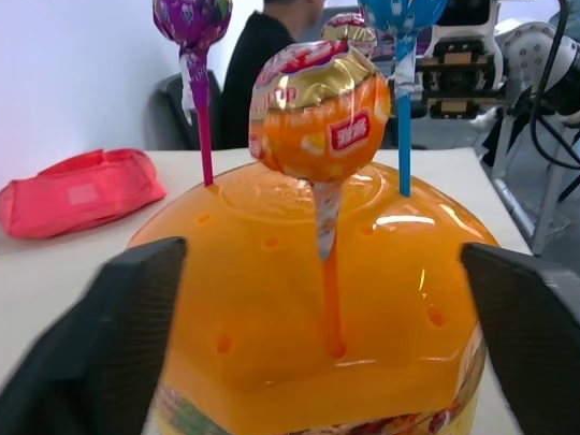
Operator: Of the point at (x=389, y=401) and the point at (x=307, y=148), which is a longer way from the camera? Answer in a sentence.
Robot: The point at (x=389, y=401) lies farther out.
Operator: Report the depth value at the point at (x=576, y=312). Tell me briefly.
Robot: About 6.4 centimeters.
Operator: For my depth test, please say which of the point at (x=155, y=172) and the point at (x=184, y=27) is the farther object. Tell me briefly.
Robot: The point at (x=155, y=172).
